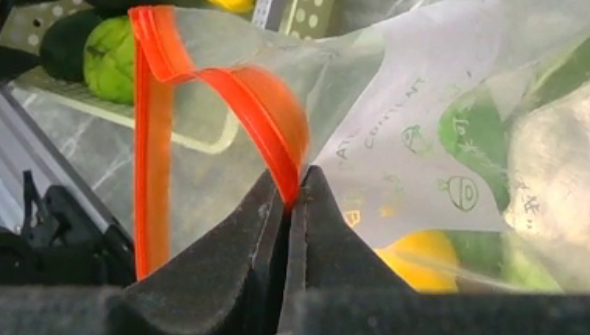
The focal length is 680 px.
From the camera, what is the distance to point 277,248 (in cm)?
10.0

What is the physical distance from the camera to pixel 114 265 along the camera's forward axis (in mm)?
566

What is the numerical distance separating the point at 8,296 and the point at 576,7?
1.184 ft

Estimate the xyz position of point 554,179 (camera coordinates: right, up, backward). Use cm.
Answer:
(10.0, -0.5, -25.8)

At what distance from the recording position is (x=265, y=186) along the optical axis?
0.413 ft

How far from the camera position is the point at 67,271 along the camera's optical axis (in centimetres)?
53.5

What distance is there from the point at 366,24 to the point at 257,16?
8.7cm

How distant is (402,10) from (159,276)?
0.374 metres

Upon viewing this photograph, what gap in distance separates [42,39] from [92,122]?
95 mm

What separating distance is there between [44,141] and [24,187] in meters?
0.047

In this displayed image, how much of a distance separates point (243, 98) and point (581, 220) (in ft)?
0.602

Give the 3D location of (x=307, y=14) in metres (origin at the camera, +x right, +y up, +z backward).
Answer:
(0.008, 0.099, -0.430)

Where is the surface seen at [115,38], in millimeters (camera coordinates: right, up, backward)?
(-133, 97, -499)

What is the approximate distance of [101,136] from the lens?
60.7 centimetres

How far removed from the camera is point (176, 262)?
0.091m

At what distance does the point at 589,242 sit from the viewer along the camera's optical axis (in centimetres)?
26.3

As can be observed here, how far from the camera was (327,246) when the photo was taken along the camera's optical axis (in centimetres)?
9.6

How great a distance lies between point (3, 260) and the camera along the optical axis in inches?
18.97
